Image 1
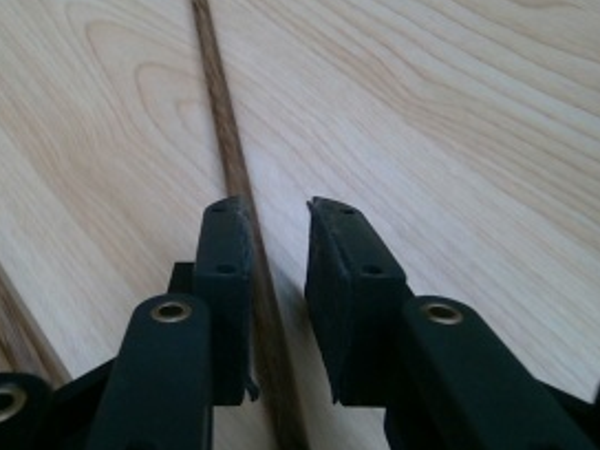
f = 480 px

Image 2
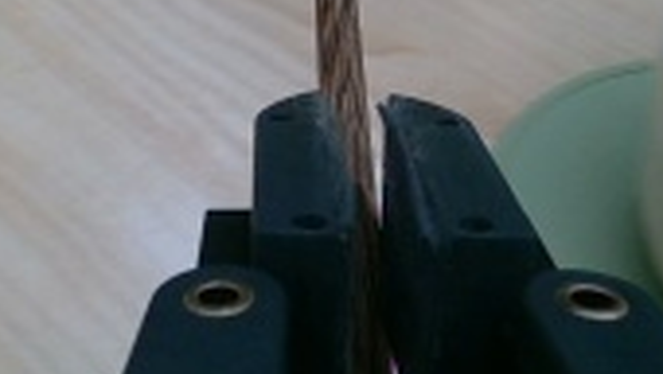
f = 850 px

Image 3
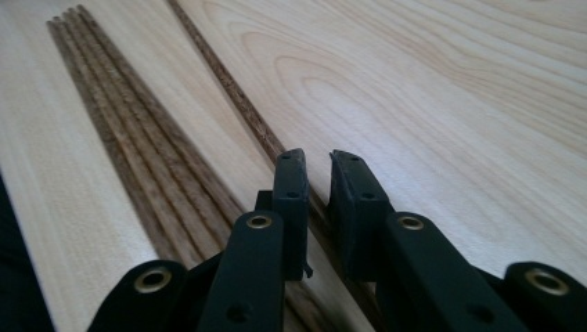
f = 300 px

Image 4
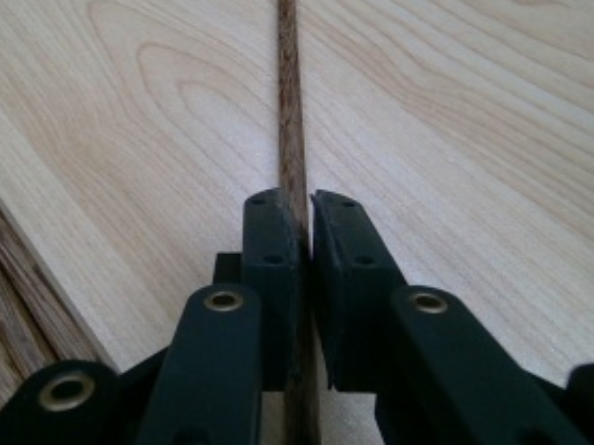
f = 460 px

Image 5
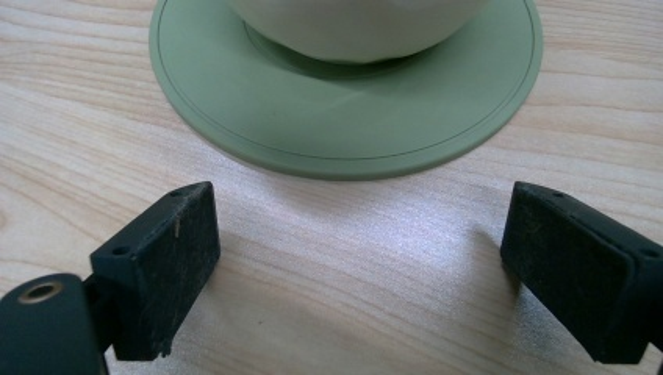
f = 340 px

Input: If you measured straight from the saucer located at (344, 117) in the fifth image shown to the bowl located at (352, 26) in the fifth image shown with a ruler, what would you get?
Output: 3.3 cm
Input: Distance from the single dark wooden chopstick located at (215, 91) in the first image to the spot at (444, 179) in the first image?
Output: 7.2 cm
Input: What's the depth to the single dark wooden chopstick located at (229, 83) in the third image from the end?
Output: 15.3 cm
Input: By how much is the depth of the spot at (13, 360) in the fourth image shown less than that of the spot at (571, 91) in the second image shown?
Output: 15.2 cm
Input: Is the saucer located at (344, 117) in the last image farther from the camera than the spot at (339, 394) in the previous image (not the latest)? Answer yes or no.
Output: yes
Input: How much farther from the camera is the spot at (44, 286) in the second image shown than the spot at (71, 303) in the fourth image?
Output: 9.1 cm
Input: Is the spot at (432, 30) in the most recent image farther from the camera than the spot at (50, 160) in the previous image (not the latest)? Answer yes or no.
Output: no
